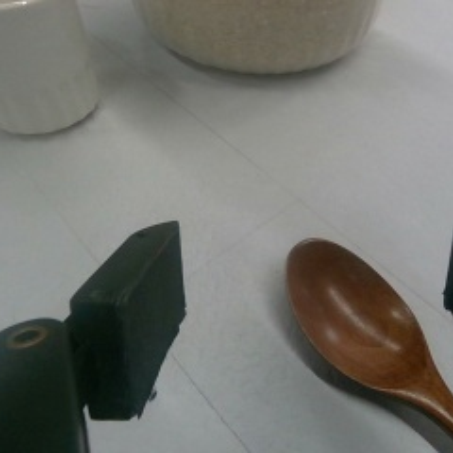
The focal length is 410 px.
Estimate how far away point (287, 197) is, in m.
0.207
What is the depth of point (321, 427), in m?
0.141
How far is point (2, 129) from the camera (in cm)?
21.3
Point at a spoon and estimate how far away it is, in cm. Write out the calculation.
Pixel: (357, 323)
Opposite edges: (363, 384), (420, 326)
Size in pixels = √((420 - 363)² + (384 - 326)²) = 81 px
True size ≈ 3.1 cm
Depth = focal length · true size / size in pixels = 410 · 3.1 / 81 = 15.7 cm
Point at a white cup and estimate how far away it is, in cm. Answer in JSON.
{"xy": [14, 42], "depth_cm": 17.8}
